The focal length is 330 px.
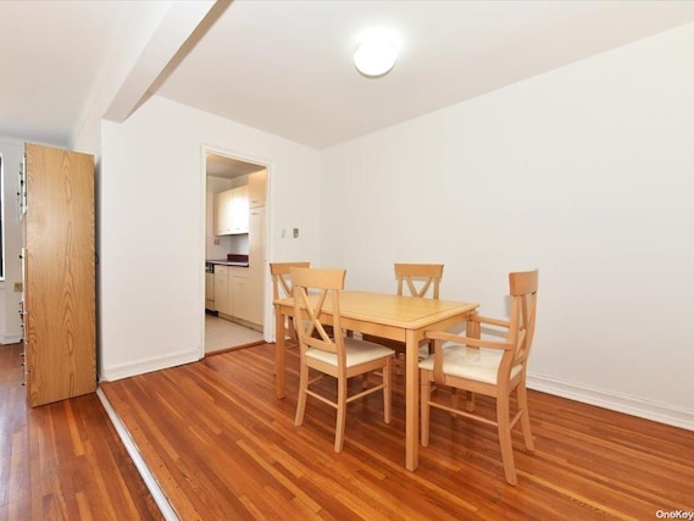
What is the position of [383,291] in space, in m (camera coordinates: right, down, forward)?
(0.40, 0.34, 3.65)

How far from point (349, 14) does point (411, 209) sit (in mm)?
1845

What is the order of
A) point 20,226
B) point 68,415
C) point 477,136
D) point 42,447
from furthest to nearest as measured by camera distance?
point 20,226 > point 477,136 > point 68,415 > point 42,447

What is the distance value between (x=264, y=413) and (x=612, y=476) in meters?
1.92

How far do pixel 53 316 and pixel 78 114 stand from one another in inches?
85.0

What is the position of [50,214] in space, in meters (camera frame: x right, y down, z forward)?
(-2.20, -0.34, 2.33)

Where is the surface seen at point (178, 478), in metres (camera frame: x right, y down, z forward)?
(-0.81, 1.04, 1.52)

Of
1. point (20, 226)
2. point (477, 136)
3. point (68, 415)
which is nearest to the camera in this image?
point (68, 415)

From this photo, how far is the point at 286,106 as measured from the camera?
309 cm

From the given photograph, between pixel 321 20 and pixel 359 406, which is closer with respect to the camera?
pixel 321 20

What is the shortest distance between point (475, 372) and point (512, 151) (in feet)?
6.34

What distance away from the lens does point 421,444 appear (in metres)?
1.86

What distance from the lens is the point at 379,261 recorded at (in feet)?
12.0

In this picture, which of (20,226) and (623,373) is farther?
(20,226)

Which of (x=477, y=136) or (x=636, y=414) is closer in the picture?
(x=636, y=414)

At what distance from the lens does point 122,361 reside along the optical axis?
2666 millimetres

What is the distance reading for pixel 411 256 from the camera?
338 centimetres

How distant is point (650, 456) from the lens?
1.79 meters

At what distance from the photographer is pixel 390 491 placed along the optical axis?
1.49 meters

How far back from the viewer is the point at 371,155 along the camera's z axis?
3.73m

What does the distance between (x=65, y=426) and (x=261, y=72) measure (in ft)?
9.19

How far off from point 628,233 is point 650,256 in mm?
189

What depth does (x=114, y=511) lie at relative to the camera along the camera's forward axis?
4.45 feet
